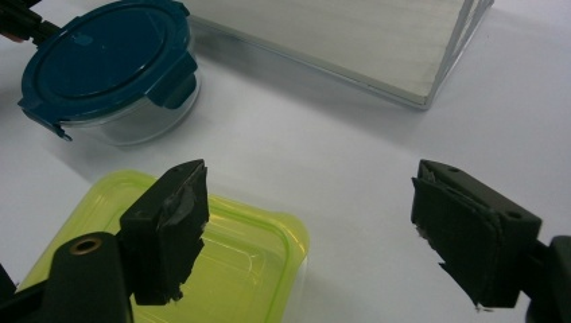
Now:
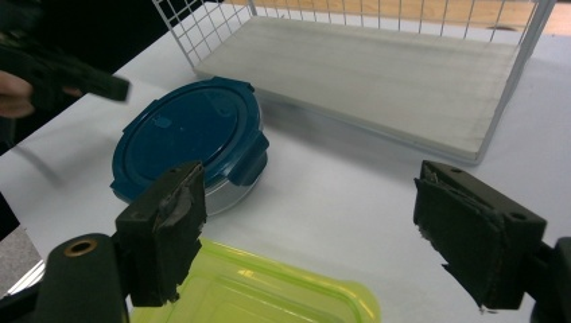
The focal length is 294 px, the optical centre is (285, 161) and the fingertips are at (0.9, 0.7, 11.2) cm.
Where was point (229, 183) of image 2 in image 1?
[150, 104]
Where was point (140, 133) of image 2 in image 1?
[57, 50]
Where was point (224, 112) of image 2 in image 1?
[151, 31]
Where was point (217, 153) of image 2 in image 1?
[140, 72]
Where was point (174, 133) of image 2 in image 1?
[94, 51]
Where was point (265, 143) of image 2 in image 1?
[194, 65]
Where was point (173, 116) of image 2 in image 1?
[95, 34]
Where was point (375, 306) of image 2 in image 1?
[305, 237]
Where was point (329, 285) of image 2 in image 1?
[261, 218]
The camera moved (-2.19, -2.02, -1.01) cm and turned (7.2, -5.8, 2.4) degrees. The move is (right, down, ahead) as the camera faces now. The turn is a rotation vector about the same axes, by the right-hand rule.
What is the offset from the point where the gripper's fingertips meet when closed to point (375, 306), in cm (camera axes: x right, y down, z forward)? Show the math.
Same point in image 1: (305, 237)
Lens distortion: small
Corrected for the turn = (305, 237) rotated by (-7.2, 5.8, -2.4) degrees = (341, 278)
Disparity in x = 341 − 375 = -34 px
Pixels from centre = 341 − 285 = 56 px
Depth = (focal length × move right − pixels from centre × move ahead) ÷ disparity = (294 × (-2.19) − 56 × (-1.01)) ÷ (-34) = (-643.86 − (-56.56)) ÷ (-34) = -587.3 ÷ (-34) = 17.3 cm
Right of the camera = (x − centre x) × depth ÷ focal length = (375 − 285) × 17.3 ÷ 294 = 5.3 cm
Down from the camera = (y − centre y) × depth ÷ focal length = (306 − 161) × 17.3 ÷ 294 = 8.5 cm
From the fingertips = (right, down, depth) − fingertips = (5.3, 8.5, 17.3) − (0.9, 0.7, 11.2) = (4.4, 7.8, 6.1) cm
Between the fingers? no
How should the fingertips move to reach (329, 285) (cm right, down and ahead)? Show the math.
Same point in image 1: (261, 218)
Lens distortion: small
Corrected for the turn = (261, 218) rotated by (-7.2, 5.8, -2.4) degrees = (294, 258)
Disparity in x = 294 − 329 = -35 px
Pixels from centre = 294 − 285 = 9 px
Depth = (focal length × move right − pixels from centre × move ahead) ÷ disparity = (294 × (-2.19) − 9 × (-1.01)) ÷ (-35) = (-643.86 − (-9.09)) ÷ (-35) = -634.77 ÷ (-35) = 18.1 cm
Right of the camera = (x − centre x) × depth ÷ focal length = (329 − 285) × 18.1 ÷ 294 = 2.7 cm
Down from the camera = (y − centre y) × depth ÷ focal length = (285 − 161) × 18.1 ÷ 294 = 7.6 cm
From the fingertips = (right, down, depth) − fingertips = (2.7, 7.6, 18.1) − (0.9, 0.7, 11.2) = (1.8, 6.9, 6.9) cm
Between the fingers? no
